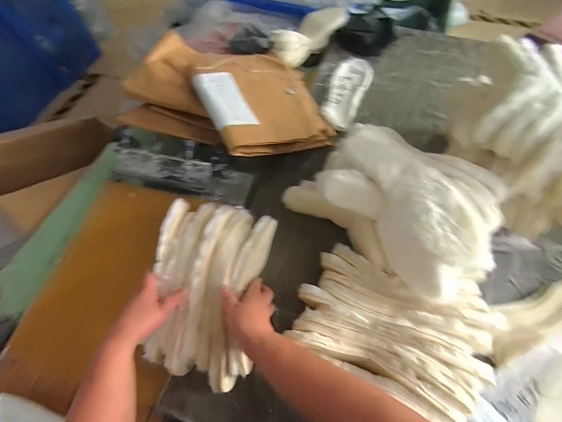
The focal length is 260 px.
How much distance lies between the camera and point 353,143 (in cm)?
46.6

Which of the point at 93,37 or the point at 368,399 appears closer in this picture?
the point at 368,399

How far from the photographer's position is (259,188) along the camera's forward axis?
25.03 inches

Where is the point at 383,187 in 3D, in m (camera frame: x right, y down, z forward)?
(0.165, -0.037, 0.419)

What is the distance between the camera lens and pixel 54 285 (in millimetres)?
553

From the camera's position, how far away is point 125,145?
0.59 meters

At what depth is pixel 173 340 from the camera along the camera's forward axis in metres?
0.43

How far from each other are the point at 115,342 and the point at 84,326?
11.97 inches

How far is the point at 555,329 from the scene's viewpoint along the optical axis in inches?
17.68

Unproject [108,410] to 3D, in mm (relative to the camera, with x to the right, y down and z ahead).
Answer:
(-205, 237, 311)

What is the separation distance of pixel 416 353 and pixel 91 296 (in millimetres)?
659

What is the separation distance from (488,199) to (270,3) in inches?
38.44

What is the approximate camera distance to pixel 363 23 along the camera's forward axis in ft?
2.73

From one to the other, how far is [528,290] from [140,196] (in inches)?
33.97

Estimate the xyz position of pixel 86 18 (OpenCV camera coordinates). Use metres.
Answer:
(-1.513, -1.493, 2.027)

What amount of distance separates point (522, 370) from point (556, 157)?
1.127 feet

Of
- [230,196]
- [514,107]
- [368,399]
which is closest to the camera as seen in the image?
[368,399]

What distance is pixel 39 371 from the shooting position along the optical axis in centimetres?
51.2

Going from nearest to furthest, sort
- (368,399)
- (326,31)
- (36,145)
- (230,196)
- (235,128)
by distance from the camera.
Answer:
(368,399) < (235,128) < (230,196) < (326,31) < (36,145)

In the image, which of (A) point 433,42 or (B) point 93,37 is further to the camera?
(B) point 93,37

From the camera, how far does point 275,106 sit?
0.66 meters

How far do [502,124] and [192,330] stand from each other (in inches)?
23.01

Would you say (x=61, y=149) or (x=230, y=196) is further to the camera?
(x=61, y=149)
